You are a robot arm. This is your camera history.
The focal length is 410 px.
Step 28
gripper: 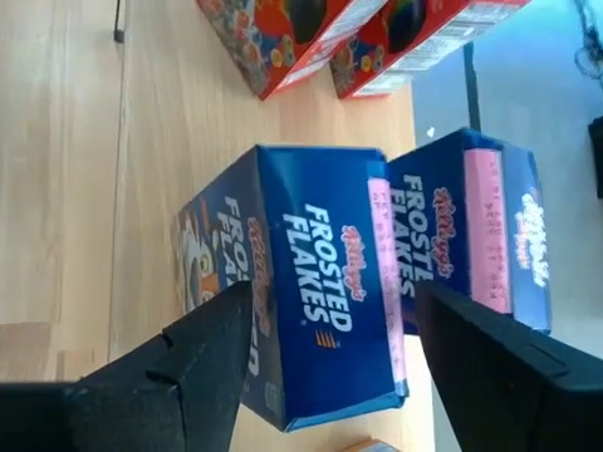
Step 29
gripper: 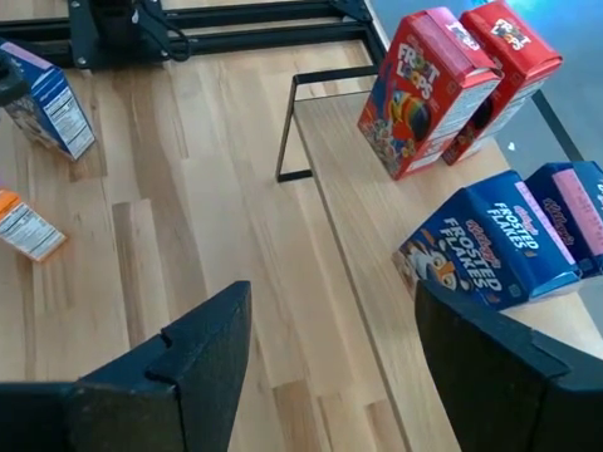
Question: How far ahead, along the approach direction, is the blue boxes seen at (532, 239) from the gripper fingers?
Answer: 4.4 inches

